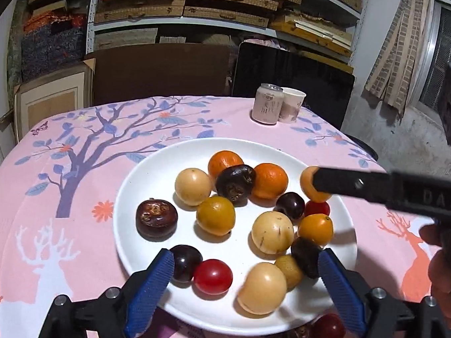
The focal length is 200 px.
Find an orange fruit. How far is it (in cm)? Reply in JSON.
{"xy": [271, 178], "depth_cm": 23.0}
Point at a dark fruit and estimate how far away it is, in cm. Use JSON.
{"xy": [157, 216], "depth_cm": 17.2}
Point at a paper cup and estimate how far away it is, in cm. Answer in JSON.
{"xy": [293, 97], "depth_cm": 44.0}
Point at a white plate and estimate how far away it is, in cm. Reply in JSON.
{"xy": [151, 178], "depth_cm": 21.9}
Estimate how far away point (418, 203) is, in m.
0.073
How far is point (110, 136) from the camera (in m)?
0.309
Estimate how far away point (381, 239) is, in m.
0.250
